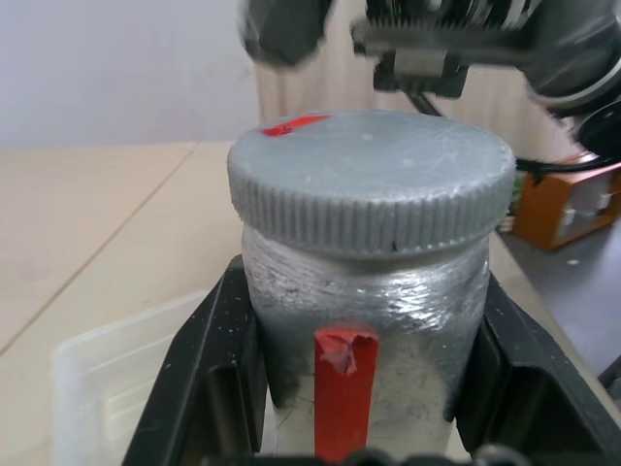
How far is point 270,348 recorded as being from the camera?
0.069 meters

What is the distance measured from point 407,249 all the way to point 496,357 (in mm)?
26

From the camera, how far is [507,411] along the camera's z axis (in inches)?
2.46

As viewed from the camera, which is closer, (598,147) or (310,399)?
(310,399)

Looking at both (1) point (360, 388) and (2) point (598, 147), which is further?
(2) point (598, 147)

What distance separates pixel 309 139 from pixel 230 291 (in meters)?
0.032

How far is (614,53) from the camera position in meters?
0.234

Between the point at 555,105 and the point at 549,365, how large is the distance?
0.271 meters

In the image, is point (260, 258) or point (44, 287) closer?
point (260, 258)

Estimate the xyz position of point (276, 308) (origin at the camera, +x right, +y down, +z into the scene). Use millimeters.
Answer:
(-6, 12, 63)

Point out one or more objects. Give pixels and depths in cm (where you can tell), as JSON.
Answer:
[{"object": "clear plastic box", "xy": [108, 380]}, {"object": "jar", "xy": [364, 331], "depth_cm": 5.8}]

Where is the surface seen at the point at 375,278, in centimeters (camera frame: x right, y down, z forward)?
(0.9, 0.6, 5.5)

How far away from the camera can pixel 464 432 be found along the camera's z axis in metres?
0.071

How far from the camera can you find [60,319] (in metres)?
0.290

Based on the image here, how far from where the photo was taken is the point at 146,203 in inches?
18.50

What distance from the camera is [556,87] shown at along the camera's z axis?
25.3 centimetres

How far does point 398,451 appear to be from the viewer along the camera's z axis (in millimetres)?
72
